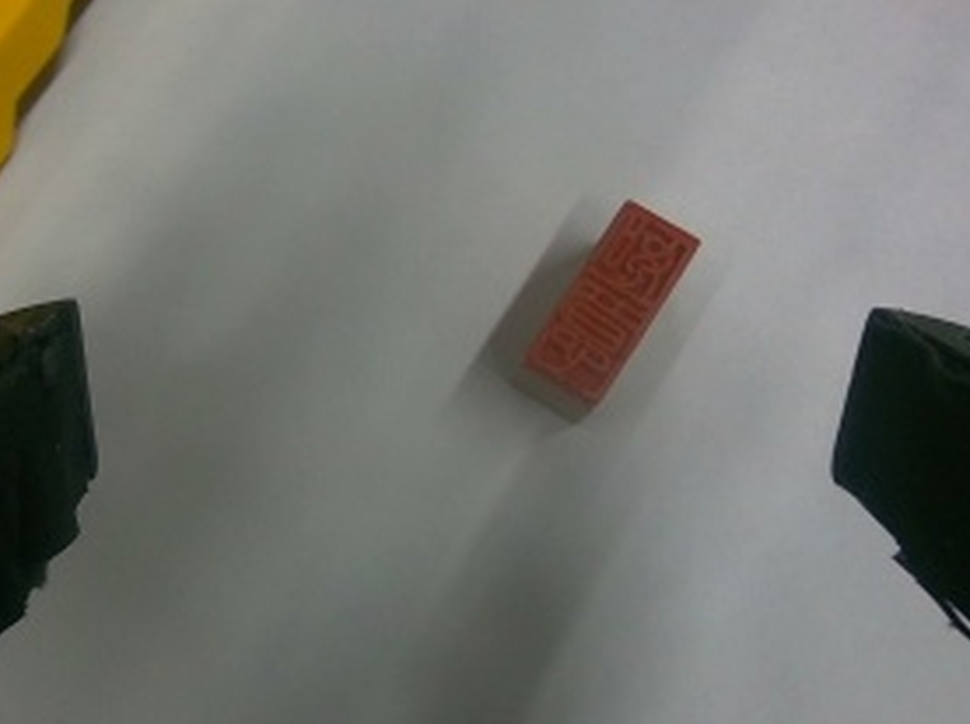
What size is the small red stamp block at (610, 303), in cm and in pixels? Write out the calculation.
Real size ~ 3.4 cm
Edges: (558, 385), (665, 220)
Apparent size = sqrt((665 - 558)**2 + (385 - 220)**2) = 197 px
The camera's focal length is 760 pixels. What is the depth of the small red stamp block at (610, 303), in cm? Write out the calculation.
Distance = focal length * real size / apparent size = 760 * 3.4 / 197 = 13.1 cm
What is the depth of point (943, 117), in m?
0.154
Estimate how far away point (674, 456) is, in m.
0.142
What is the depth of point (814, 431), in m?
0.141
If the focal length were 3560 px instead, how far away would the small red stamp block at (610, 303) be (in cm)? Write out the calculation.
Distance = focal length * real size / apparent size = 3560 * 3.4 / 197 = 61.4 cm
